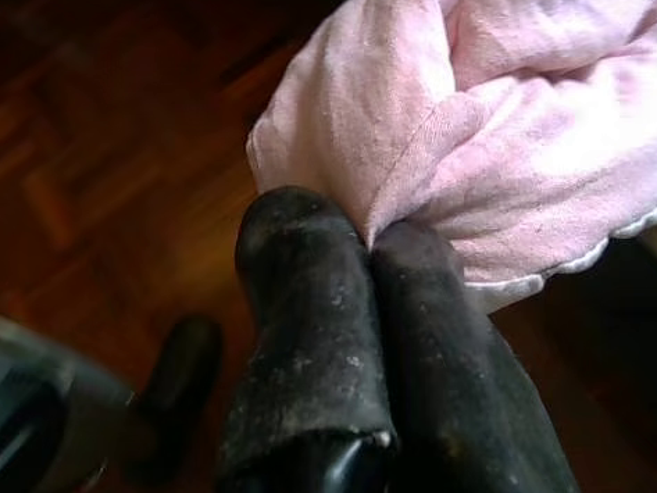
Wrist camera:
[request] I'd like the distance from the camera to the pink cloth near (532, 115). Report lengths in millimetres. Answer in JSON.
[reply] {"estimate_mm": 106}
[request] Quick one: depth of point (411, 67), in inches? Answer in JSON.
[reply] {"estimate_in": 3.7}
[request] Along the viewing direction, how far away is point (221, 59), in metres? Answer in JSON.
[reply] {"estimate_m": 0.839}
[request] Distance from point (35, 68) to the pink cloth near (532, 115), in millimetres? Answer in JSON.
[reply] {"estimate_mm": 974}
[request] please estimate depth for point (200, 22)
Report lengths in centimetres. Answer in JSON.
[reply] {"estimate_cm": 85.1}
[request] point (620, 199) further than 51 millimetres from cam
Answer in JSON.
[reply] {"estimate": true}
